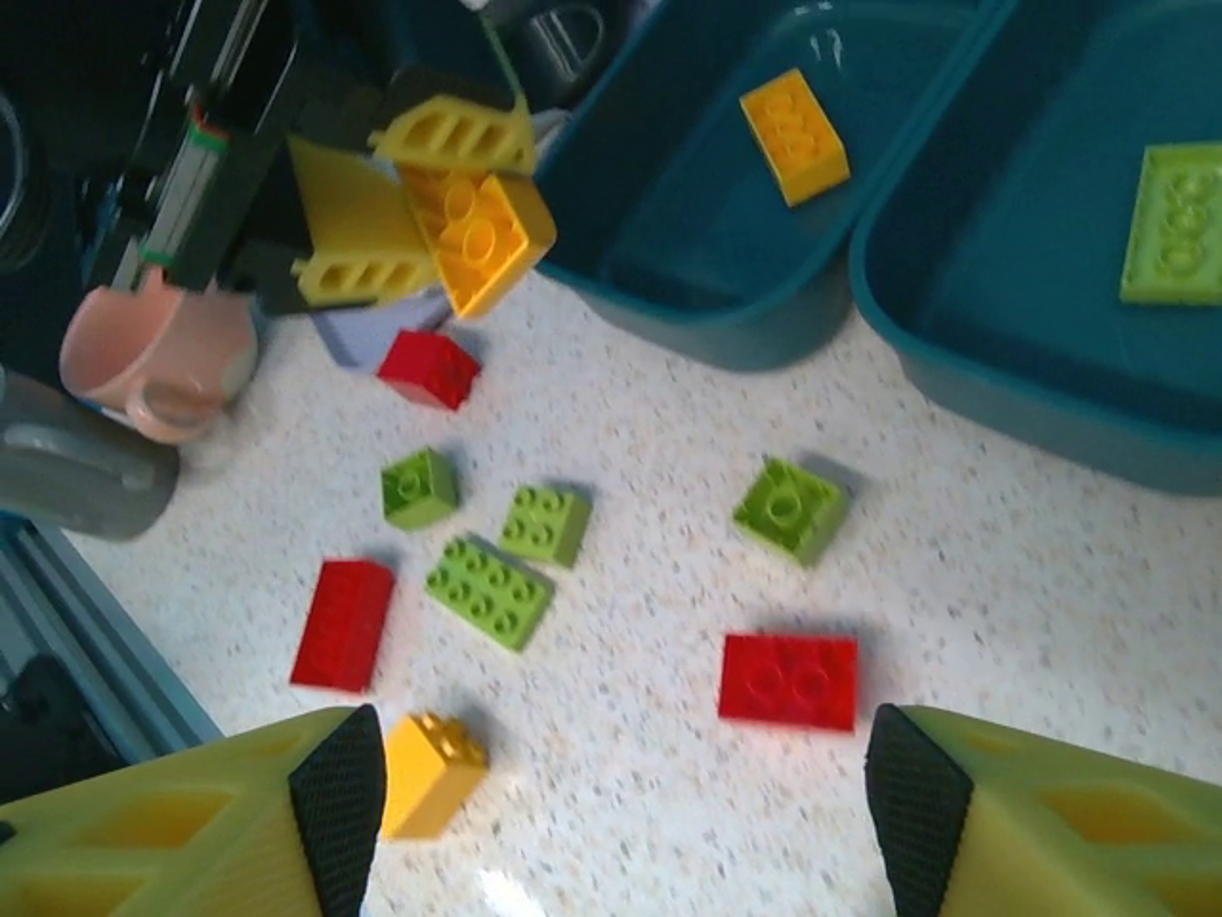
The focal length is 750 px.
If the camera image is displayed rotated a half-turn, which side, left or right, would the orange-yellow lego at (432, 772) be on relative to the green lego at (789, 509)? right
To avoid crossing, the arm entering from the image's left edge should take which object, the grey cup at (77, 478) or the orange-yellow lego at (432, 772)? the grey cup
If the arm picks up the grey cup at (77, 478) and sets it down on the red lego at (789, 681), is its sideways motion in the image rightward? yes
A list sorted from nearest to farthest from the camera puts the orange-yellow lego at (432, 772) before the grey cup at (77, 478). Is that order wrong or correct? correct
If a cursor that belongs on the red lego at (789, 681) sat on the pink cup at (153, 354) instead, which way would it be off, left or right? left
